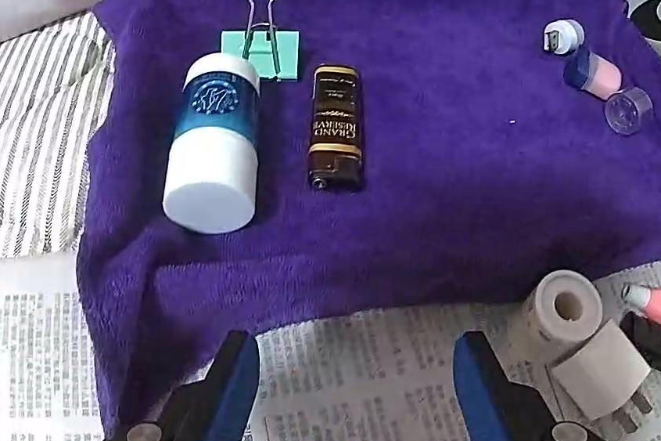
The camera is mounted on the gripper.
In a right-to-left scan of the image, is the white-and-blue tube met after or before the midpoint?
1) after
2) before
1
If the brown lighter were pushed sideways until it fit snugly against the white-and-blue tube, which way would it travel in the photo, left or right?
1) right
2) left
2
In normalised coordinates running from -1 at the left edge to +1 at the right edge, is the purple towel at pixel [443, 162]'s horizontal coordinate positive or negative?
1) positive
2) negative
1
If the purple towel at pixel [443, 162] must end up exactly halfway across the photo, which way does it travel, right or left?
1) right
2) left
2
